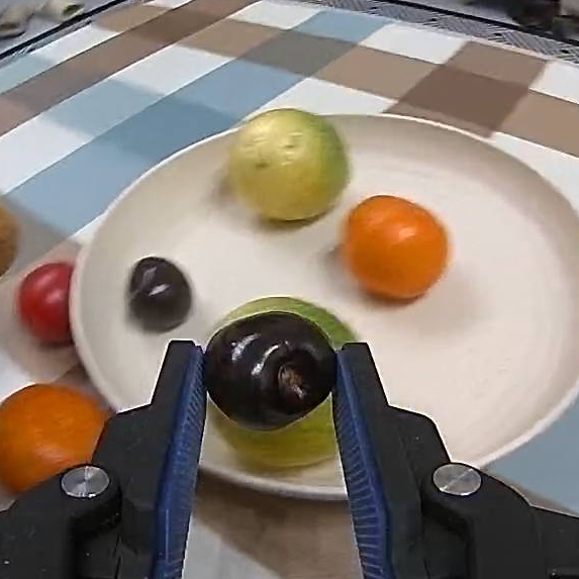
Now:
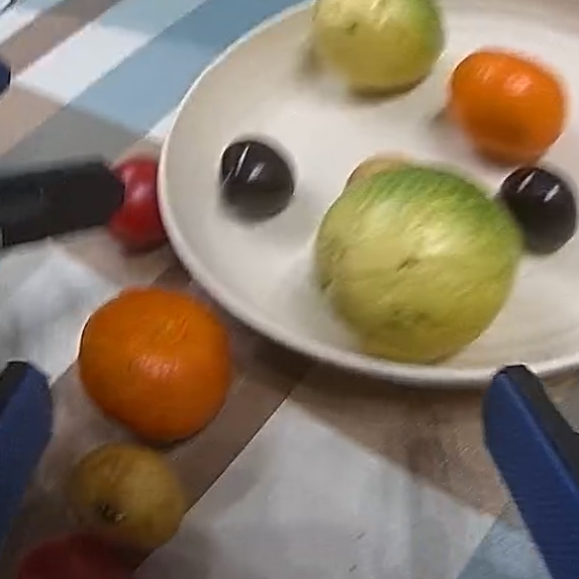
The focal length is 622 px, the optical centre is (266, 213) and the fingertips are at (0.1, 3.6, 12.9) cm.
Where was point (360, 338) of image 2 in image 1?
[226, 448]
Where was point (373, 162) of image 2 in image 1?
[262, 292]
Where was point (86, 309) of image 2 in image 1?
out of view
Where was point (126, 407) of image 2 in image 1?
[25, 484]
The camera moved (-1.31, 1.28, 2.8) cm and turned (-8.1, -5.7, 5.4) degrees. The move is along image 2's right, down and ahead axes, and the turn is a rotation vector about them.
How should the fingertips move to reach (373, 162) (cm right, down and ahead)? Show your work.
Same point in image 1: (262, 292)
Lens distortion: small
With the camera's turn undone = (262, 292) rotated by (8.1, 5.7, -5.4) degrees = (327, 201)
Disparity in x = 327 − 373 = -46 px
Pixels from centre = 327 − 266 = 61 px
Depth = (focal length × move right − pixels from centre × move ahead) ÷ disparity = (622 × (-1.31) − 61 × 2.8) ÷ (-46) = (-814.82 − 170.8) ÷ (-46) = -985.62 ÷ (-46) = 21.4 cm
Right of the camera = (x − centre x) × depth ÷ focal length = (373 − 266) × 21.4 ÷ 622 = 3.7 cm
Down from the camera = (y − centre y) × depth ÷ focal length = (162 − 213) × 21.4 ÷ 622 = -1.8 cm
From the fingertips = (right, down, depth) − fingertips = (3.7, -1.8, 21.4) − (0.1, 3.6, 12.9) = (3.6, -5.4, 8.5) cm
Would closing now pinch that exact spot? no
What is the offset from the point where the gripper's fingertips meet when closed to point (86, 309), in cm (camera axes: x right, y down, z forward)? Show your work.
Same point in image 1: out of view, so can't triangulate
Estimated depth ≈ 22.5 cm
Right of the camera ≈ -6.8 cm
Down from the camera ≈ 3.6 cm
From the fingertips = (right, down, depth) − fingertips = (-6.8, 3.6, 22.5) − (0.1, 3.6, 12.9) = (-6.9, 0.0, 9.6) cm
Would closing now pinch that exact spot? no
